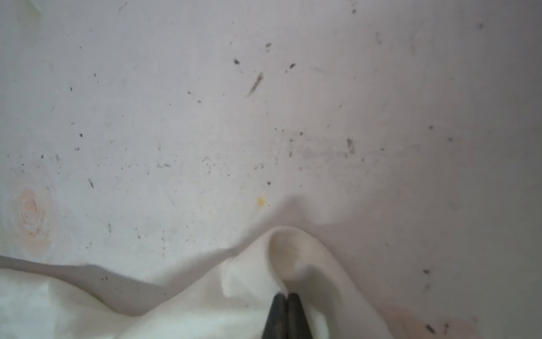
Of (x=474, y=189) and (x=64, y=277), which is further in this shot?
(x=64, y=277)

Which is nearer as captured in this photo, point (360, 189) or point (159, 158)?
point (360, 189)

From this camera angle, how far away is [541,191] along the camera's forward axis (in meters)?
0.065

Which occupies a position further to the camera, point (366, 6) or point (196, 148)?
point (196, 148)

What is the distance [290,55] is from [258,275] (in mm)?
89

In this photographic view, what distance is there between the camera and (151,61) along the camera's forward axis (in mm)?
130

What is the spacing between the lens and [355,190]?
8.9 cm

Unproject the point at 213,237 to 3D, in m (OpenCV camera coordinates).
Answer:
(-0.029, 0.034, 0.121)

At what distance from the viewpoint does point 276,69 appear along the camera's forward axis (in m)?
0.100

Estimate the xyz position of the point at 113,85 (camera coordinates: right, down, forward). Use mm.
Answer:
(-92, -47, 143)

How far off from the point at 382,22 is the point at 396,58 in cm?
1.3

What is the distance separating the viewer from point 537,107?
2.55 inches

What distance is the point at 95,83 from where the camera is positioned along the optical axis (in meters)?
0.151

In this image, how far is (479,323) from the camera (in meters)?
0.074

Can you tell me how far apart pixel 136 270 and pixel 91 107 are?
0.331 feet

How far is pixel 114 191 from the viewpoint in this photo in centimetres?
15.1

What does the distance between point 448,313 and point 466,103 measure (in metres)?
0.071

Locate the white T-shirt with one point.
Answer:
(283, 254)
